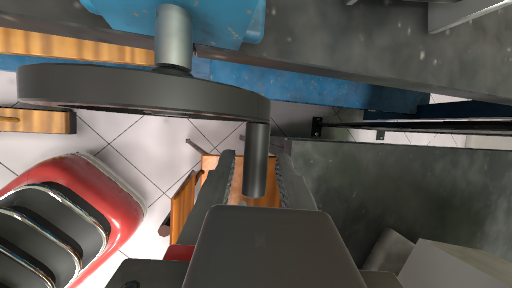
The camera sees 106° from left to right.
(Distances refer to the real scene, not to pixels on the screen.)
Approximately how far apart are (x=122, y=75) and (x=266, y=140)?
3.95 inches

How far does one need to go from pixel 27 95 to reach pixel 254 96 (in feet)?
0.30

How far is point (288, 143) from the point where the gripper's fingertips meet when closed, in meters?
0.19

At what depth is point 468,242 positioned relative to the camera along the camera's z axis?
49.8 cm

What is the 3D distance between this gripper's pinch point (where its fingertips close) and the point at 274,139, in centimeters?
65.2

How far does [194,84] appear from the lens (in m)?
0.08

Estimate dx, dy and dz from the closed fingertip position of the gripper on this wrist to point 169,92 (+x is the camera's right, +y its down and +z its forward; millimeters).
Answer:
(-33, -34, -94)

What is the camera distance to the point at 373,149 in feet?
1.27

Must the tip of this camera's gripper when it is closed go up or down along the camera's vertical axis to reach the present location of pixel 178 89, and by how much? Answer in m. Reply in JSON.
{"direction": "up", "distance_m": 0.035}

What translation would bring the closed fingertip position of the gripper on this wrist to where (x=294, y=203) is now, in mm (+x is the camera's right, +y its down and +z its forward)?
(21, 18, -65)

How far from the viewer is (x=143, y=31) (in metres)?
0.15

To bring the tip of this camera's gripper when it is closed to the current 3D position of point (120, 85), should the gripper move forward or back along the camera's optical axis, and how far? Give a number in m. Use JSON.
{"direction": "back", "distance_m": 0.098}

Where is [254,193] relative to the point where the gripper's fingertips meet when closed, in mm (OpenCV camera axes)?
(-1, 24, -18)

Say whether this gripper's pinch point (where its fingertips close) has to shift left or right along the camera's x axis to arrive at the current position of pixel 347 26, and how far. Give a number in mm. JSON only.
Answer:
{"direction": "right", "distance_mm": 108}

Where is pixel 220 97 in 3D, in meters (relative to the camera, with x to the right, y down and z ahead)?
(-0.015, -0.020, 0.085)

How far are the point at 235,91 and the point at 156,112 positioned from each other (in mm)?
66

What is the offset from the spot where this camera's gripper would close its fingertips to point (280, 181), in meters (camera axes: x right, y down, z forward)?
(0.018, 0.012, -0.032)

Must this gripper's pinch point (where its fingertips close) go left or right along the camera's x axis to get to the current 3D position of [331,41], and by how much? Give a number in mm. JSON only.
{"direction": "right", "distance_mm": 88}

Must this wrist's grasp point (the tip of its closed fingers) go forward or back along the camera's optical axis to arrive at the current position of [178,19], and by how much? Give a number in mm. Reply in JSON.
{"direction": "back", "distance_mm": 45}

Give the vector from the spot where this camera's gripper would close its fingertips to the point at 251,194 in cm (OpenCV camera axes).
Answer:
(-0.3, 2.5, -1.7)
